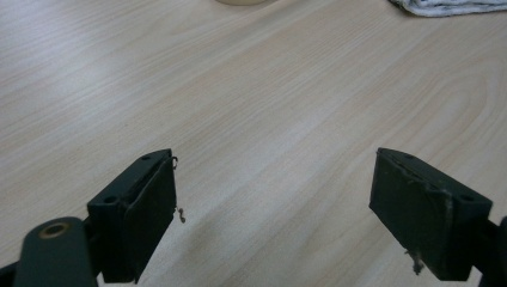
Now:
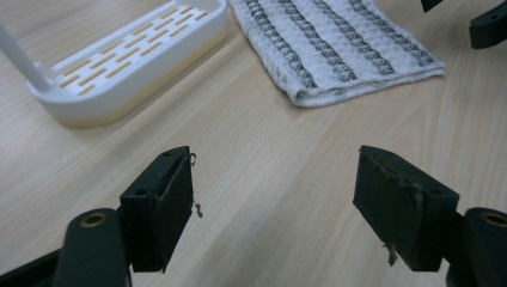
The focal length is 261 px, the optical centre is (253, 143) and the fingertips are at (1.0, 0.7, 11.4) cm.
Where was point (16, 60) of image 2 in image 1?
out of view
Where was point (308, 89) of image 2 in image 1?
[418, 0]
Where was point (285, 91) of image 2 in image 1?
[396, 2]
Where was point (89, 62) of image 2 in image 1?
out of view
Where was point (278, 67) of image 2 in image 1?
out of view
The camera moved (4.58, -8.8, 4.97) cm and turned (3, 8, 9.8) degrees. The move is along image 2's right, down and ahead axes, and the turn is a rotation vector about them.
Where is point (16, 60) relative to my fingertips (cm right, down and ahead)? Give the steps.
In image 1: out of view, so can't triangulate
Depth by eye ≈ 13.0 cm
Right of the camera ≈ -12.0 cm
Down from the camera ≈ -4.2 cm
Offset = (right, down, depth) - fingertips = (-12.0, -4.2, 13.0) - (1.0, 0.7, 11.4) = (-13.0, -4.9, 1.6) cm
Between the fingers? no
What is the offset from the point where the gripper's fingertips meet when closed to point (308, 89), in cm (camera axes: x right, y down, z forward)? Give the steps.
In image 1: (418, 0)
Lens distortion: small
With the camera's turn undone = (418, 0) rotated by (-3, -8, -9.8) degrees = (345, 5)
Parallax in y = 5 - 89 = -84 px
Pixels from centre = 5 - 143 = -138 px
Depth = (focal length * move down - pixels from centre * move ahead) / parallax = (261 * (-8.8) - (-138) * 4.97) / (-84) = (-2296.8 - (-685.86)) / (-84) = -1610.94 / (-84) = 19.2 cm
Right of the camera = (x - centre x) * depth / focal length = (308 - 253) * 19.2 / 261 = 4.0 cm
Down from the camera = (y - centre y) * depth / focal length = (89 - 143) * 19.2 / 261 = -4.0 cm
Offset = (right, down, depth) - fingertips = (4.0, -4.0, 19.2) - (1.0, 0.7, 11.4) = (3.0, -4.7, 7.8) cm
Between the fingers? no
